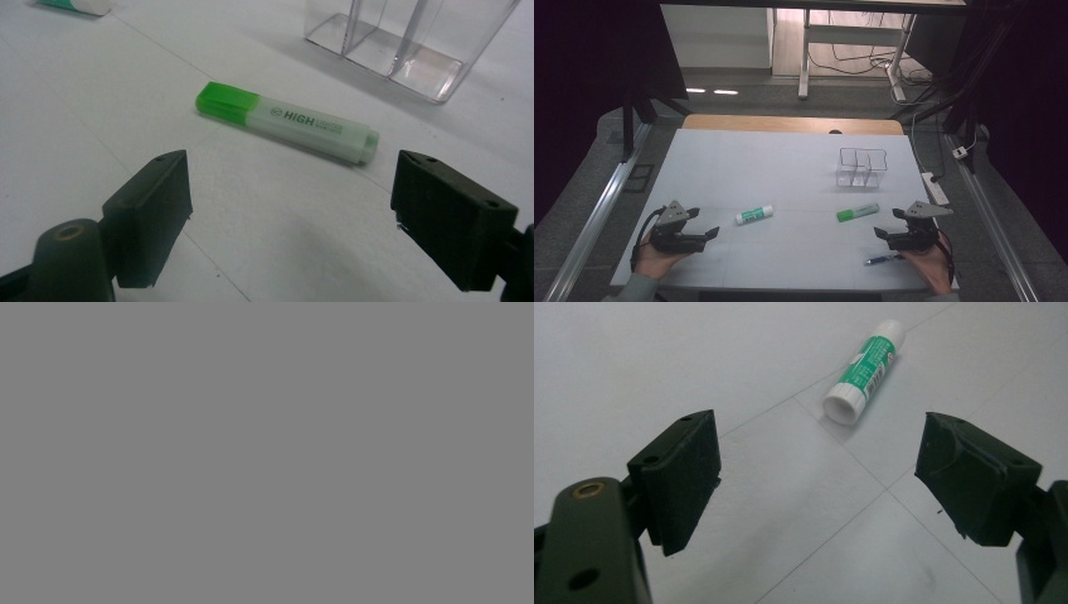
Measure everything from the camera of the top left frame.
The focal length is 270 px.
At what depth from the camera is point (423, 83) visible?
20.6 centimetres

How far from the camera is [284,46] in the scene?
0.239 metres

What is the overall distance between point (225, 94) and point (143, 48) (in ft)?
0.384

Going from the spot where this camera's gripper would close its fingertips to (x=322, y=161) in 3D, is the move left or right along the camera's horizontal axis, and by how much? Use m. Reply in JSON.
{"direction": "right", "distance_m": 0.026}

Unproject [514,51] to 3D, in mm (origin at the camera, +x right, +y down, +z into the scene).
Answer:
(204, -81, 223)

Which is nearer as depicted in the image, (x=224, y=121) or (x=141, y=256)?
(x=141, y=256)

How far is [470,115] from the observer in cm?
18.7

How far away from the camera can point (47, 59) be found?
242 millimetres

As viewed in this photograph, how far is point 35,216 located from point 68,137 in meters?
0.057

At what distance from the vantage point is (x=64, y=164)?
177mm

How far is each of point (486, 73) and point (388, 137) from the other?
0.357 ft

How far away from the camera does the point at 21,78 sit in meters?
0.228

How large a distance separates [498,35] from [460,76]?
0.338ft

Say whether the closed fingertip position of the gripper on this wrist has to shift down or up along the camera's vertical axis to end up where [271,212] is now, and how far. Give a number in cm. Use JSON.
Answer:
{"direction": "down", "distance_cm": 2.8}

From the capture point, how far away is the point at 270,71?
0.724 feet

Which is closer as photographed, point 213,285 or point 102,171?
point 213,285

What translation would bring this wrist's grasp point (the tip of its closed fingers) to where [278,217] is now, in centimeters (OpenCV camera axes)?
(-0.3, 3.0, 3.9)

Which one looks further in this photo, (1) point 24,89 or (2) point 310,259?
(1) point 24,89

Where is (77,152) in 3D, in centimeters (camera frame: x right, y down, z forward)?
(-12.6, 0.2, 18.2)

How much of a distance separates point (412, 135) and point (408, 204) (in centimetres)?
10.9

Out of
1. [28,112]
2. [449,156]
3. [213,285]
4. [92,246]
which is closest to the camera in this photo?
[92,246]

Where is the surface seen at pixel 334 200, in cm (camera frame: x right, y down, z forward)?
(3.9, 2.9, 15.6)

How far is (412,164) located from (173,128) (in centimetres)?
15.4

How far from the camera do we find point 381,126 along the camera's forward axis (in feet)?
0.606

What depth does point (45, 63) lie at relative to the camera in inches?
9.42

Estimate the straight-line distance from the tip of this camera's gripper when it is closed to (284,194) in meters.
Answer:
0.050

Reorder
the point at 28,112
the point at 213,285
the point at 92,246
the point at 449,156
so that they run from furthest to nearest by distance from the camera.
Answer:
the point at 28,112, the point at 449,156, the point at 213,285, the point at 92,246
